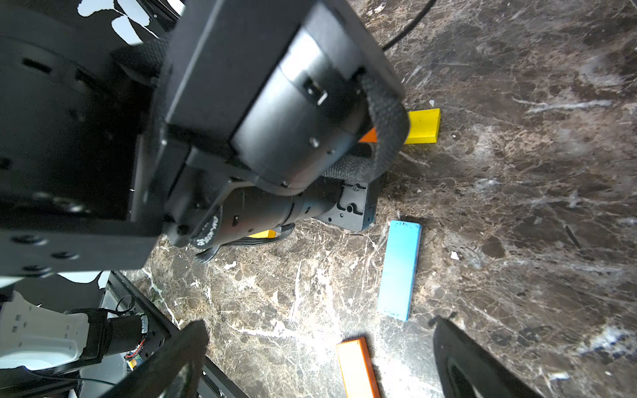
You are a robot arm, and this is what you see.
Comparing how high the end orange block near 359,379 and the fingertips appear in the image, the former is lower.
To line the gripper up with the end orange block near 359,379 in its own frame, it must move 15 cm down.
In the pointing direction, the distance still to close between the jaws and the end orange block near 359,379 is 6 cm.
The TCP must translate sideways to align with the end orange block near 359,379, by 4 cm to the right.
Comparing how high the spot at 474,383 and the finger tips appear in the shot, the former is lower.
